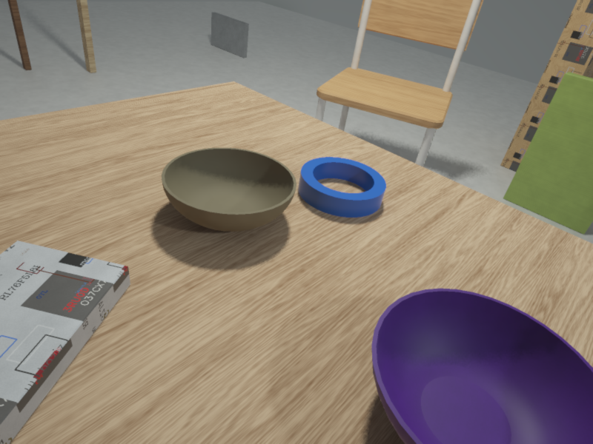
From this vantage point, how far off is point 32,135?
A. 0.53 m B. 2.36 m C. 0.25 m D. 1.12 m
-> A. 0.53 m
Quick one: depth of the bowl @ 228,188?
A. 0.48 m B. 0.26 m C. 0.14 m
-> A. 0.48 m
Tell me the distance from the viewpoint to point 434,325.
A. 0.61 m B. 0.17 m C. 0.32 m D. 1.17 m
-> C. 0.32 m
Is it more than 0.2 m from the camera to point 224,190?
A. Yes B. No
-> A. Yes
